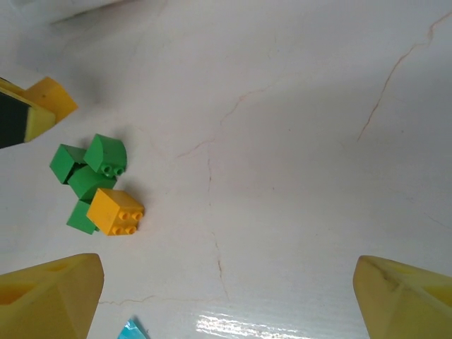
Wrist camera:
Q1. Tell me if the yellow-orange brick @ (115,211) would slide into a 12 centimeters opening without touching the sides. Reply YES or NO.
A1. YES

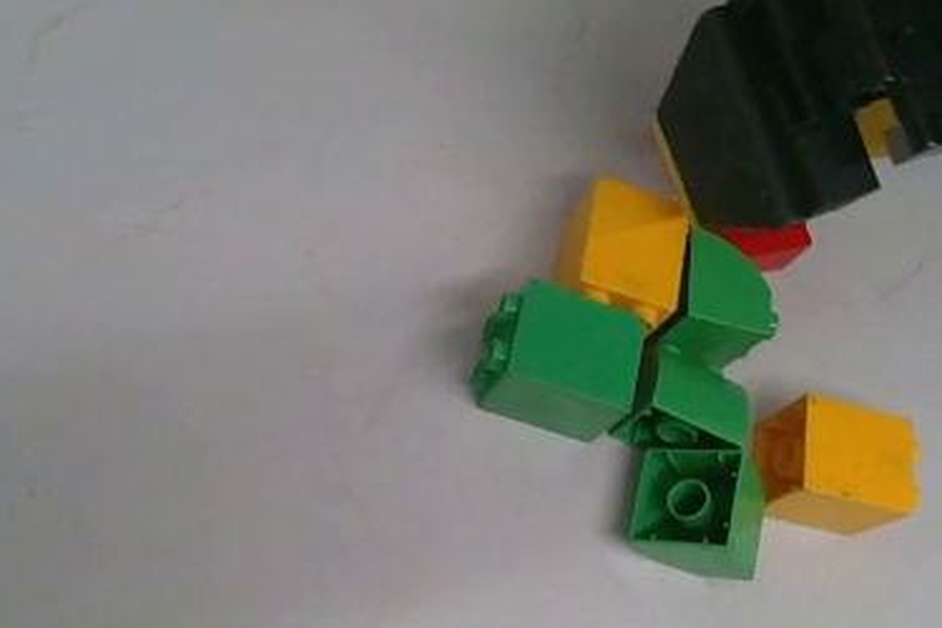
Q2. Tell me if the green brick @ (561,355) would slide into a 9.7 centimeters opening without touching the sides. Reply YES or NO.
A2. YES

